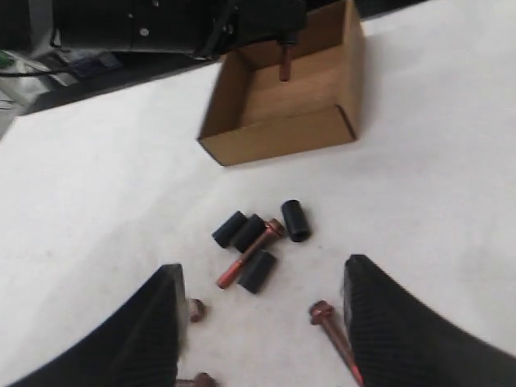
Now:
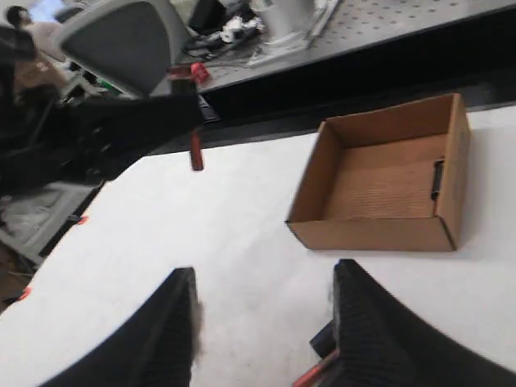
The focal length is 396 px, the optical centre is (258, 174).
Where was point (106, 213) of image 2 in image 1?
[2, 172]
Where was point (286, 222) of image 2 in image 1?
[198, 139]
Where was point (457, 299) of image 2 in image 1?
[359, 180]
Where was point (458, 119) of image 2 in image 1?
[352, 21]
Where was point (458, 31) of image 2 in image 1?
out of view
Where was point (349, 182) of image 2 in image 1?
[258, 99]
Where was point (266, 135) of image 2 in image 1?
[173, 69]
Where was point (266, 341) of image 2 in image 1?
[187, 254]
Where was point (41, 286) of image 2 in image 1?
out of view
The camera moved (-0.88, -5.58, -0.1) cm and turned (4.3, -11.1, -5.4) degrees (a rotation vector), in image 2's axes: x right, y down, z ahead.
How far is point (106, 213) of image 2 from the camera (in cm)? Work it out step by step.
Same point in image 1: (2, 172)
Lens distortion: small
With the camera's turn undone = (2, 172) rotated by (-4.3, 11.1, 5.4) degrees = (99, 182)
Disparity in y = 182 - 213 = -31 px
Pixels from centre = 182 - 174 = 8 px
Depth = (focal length · move down - pixels from centre · move ahead) / disparity = (396 · (-5.58) - 8 · (-0.1)) / (-31) = (-2209.68 - (-0.8)) / (-31) = -2208.88 / (-31) = 71.3 cm
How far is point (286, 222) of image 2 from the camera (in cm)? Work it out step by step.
Same point in image 1: (198, 139)
Lens distortion: small
With the camera's turn undone = (198, 139) rotated by (-4.3, 11.1, 5.4) degrees = (277, 167)
Disparity in y = 167 - 222 = -55 px
Pixels from centre = 167 - 174 = -7 px
Depth = (focal length · move down - pixels from centre · move ahead) / disparity = (396 · (-5.58) - (-7) · (-0.1)) / (-55) = (-2209.68 - 0.7) / (-55) = -2210.38 / (-55) = 40.2 cm
